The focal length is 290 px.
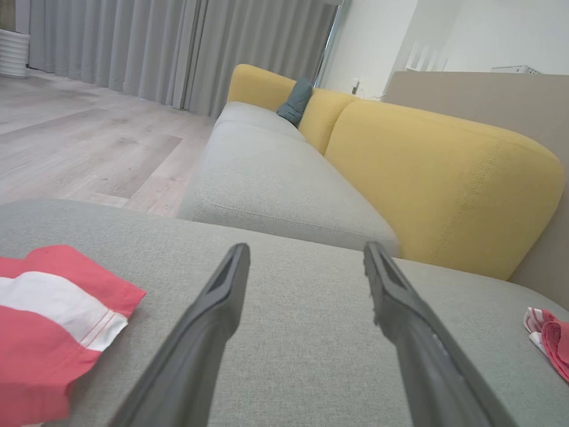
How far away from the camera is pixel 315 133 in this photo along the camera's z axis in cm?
190.8

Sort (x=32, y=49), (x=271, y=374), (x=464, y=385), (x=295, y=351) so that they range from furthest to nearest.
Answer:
(x=32, y=49) → (x=295, y=351) → (x=271, y=374) → (x=464, y=385)

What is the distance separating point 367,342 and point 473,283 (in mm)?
364

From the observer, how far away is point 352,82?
2400 mm

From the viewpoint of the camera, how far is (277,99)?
2.68 meters

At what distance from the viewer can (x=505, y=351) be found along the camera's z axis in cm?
33.9

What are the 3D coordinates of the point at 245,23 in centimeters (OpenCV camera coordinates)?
(-42.3, -210.0, 328.5)

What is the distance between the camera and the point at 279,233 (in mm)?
652

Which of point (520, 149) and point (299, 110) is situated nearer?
point (520, 149)

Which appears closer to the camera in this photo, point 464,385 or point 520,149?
point 464,385

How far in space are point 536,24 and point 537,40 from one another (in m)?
0.08

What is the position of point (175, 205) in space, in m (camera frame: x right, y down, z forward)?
(-0.473, -0.034, 1.299)

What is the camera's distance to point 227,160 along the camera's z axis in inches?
33.76

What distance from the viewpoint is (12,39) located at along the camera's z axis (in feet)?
7.96

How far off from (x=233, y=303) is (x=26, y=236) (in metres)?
0.37

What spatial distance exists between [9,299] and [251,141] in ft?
3.33

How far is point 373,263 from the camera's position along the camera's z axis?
91 mm

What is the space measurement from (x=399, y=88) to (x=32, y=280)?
186.0 centimetres

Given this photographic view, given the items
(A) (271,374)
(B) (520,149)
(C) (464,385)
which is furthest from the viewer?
(B) (520,149)

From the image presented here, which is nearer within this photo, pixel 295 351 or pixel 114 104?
pixel 295 351

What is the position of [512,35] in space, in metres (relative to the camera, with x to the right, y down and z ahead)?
(1.049, -0.825, 1.250)

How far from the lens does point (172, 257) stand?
0.35 m

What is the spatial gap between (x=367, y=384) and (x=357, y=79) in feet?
8.02
